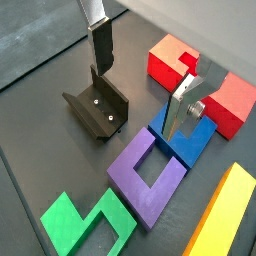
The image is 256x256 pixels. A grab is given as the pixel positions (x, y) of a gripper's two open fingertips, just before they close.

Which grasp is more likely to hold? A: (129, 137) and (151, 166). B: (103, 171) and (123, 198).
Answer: A

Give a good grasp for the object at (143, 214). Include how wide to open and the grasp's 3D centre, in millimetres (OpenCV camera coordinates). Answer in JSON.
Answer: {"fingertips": [[122, 149], [142, 173]], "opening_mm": 53, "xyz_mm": [13, 49, 302]}

